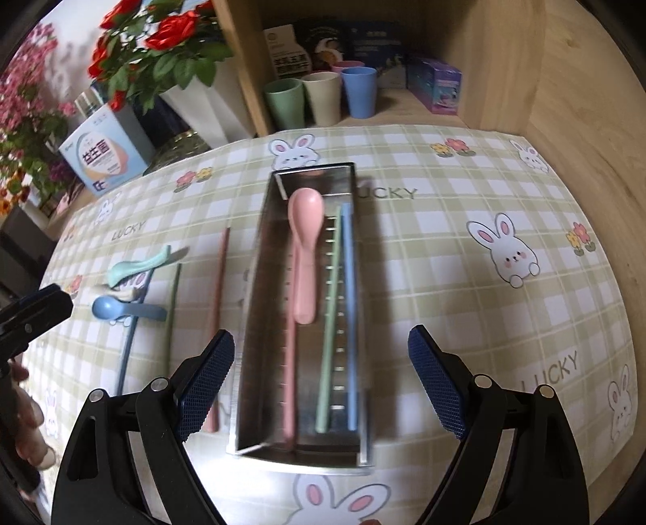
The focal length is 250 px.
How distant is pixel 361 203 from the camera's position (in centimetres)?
28.0

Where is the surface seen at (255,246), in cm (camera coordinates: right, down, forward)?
(-5.6, -1.9, 21.6)

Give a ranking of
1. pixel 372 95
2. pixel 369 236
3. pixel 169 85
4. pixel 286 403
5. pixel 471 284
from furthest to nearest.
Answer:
pixel 372 95 > pixel 169 85 > pixel 369 236 > pixel 471 284 > pixel 286 403

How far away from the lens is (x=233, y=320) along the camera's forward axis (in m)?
0.227

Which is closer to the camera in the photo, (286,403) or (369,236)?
(286,403)

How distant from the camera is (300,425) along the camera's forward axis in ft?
0.554

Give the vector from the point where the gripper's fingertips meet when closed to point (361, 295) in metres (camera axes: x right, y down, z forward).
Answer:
(0.030, -0.017, 0.050)

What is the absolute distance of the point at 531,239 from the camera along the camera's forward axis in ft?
0.723

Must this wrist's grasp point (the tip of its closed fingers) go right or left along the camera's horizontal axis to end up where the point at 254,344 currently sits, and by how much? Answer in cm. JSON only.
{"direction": "left", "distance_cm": 5.2}

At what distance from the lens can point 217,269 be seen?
0.860 ft

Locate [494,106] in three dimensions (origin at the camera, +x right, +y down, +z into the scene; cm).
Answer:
(33.1, -30.5, 30.8)

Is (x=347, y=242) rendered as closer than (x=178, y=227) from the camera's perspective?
Yes

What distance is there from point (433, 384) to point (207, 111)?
19.00 inches

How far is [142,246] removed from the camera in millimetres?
310

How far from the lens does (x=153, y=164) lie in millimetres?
515

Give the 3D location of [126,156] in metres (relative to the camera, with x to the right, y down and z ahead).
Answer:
(-0.501, -0.293, 0.459)

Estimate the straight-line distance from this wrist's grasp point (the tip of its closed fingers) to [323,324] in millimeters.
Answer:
84

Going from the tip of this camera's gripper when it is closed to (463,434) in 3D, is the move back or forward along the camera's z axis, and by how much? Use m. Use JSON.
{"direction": "back", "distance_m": 0.076}

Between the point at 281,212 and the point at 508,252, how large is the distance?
265 millimetres

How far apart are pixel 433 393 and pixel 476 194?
28.4 centimetres

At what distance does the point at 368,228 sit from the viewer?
0.259 meters

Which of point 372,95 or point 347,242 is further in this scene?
point 372,95

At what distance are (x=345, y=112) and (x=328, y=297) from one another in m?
0.425

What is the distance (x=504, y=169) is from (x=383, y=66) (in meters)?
0.433

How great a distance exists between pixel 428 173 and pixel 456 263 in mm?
144

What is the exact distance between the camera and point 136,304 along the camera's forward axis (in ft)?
0.761

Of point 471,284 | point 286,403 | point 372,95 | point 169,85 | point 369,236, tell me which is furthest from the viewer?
point 372,95
